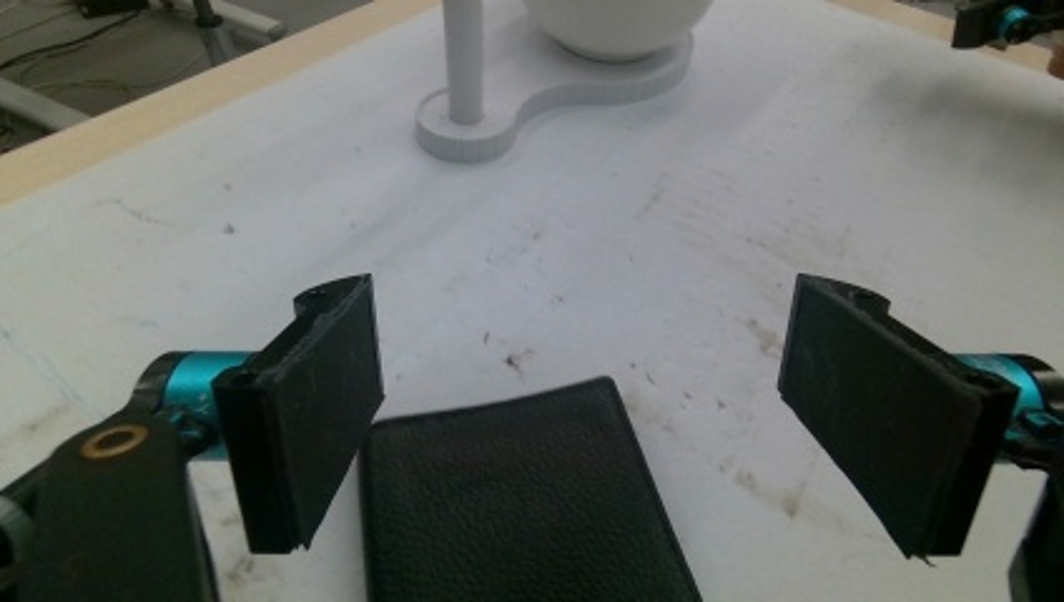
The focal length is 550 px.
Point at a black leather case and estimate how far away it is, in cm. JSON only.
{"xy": [515, 510], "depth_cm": 17.0}
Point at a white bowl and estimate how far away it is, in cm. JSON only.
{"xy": [611, 31], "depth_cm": 33.1}
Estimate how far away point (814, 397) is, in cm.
9.7
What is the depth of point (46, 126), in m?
1.166
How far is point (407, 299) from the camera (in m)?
0.242
